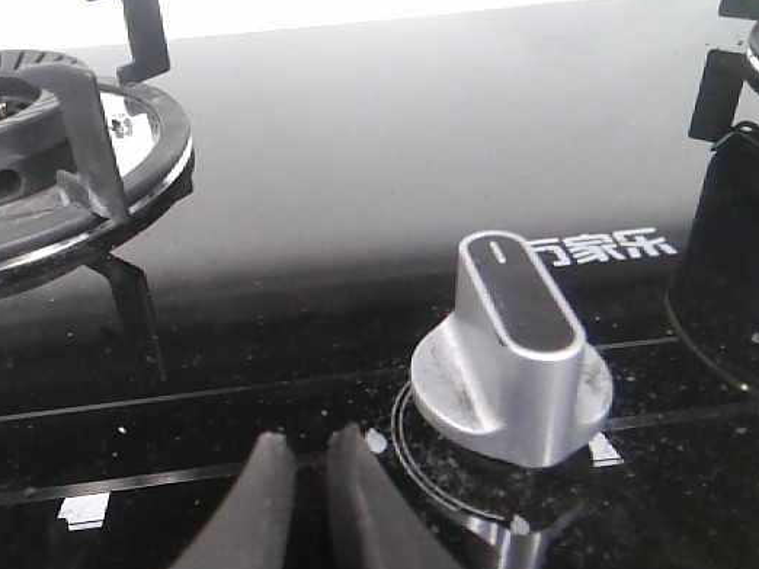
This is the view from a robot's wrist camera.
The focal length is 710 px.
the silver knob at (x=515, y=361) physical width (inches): 1.5
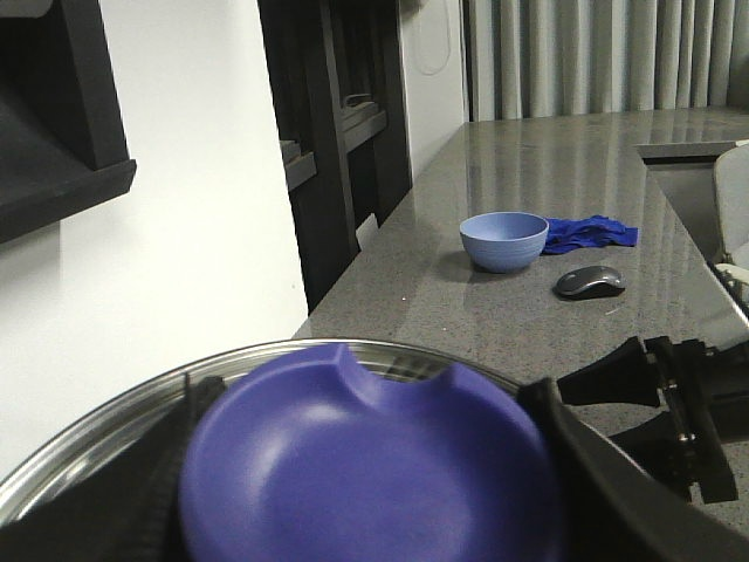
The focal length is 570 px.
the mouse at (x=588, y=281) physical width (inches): 1.8
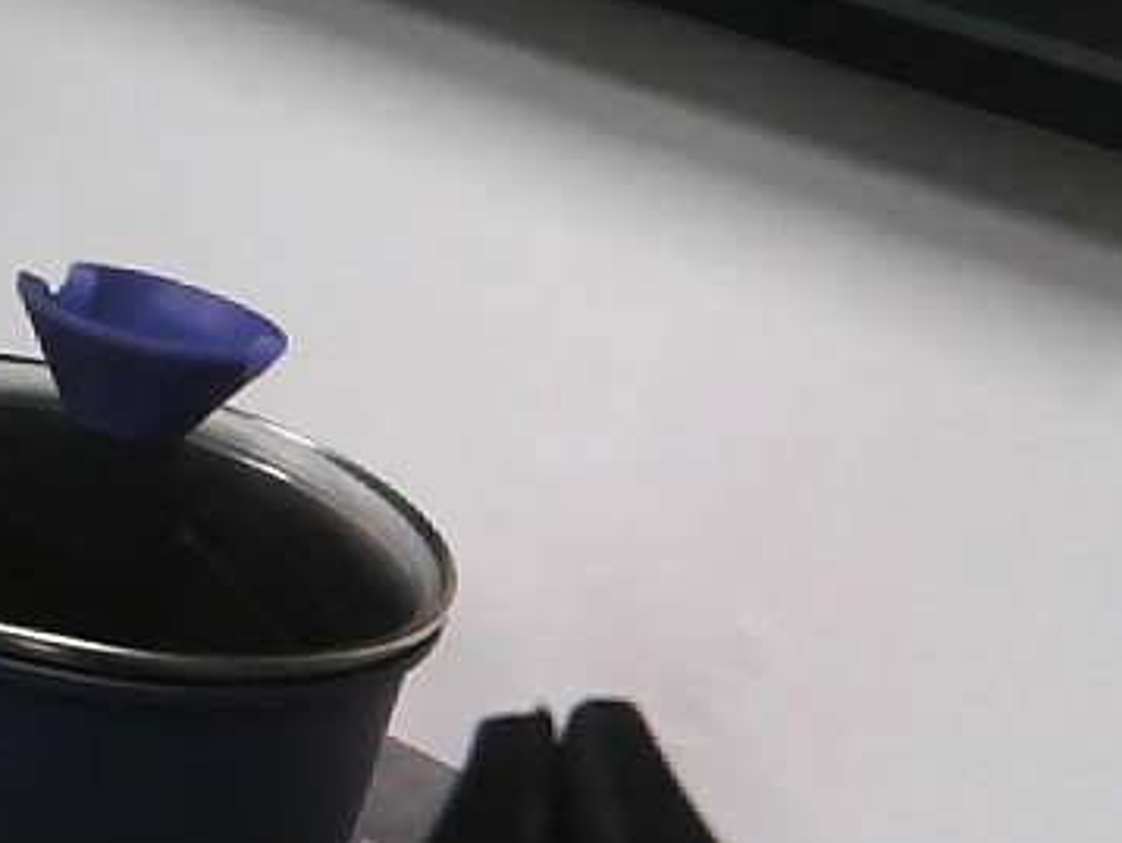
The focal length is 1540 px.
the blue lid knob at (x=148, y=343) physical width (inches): 1.9
